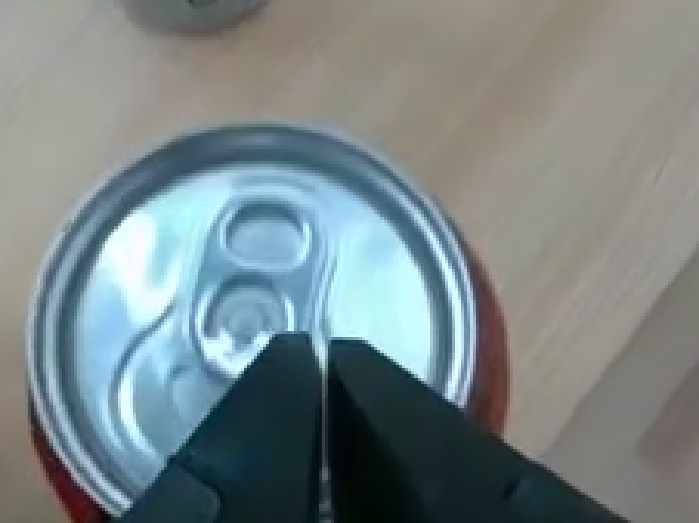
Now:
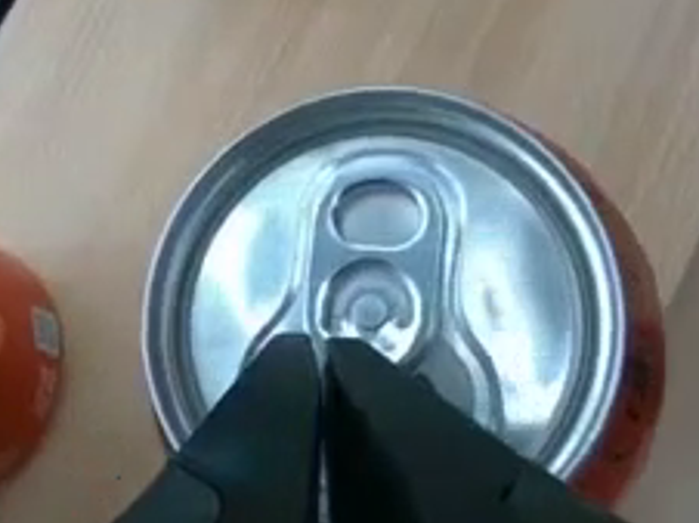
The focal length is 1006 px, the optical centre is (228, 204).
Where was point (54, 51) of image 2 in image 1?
out of view
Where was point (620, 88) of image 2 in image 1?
[502, 291]
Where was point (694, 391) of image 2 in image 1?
out of view
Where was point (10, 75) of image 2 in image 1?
out of view
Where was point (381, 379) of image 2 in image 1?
on the gripper
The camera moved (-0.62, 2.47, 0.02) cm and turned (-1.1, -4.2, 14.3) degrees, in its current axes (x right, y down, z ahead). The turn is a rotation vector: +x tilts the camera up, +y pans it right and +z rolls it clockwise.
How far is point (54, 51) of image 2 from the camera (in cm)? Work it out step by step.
In image 1: out of view, so can't triangulate
Estimated depth ~ 28.4 cm
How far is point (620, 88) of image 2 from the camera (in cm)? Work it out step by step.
In image 1: (502, 291)
Lens distortion: small
Without the rotation = (502, 291) rotated by (1.1, 4.2, -14.3) degrees = (593, 192)
Shift in y = 192 - 88 = 104 px
Pixels from centre = 192 - 204 = -12 px
Depth = (focal length * move down - pixels from centre * move ahead) / shift = (1006 * 2.47 - (-12) * 0.02) / 104 = (2484.82 - (-0.24)) / 104 = 2485.06 / 104 = 23.9 cm
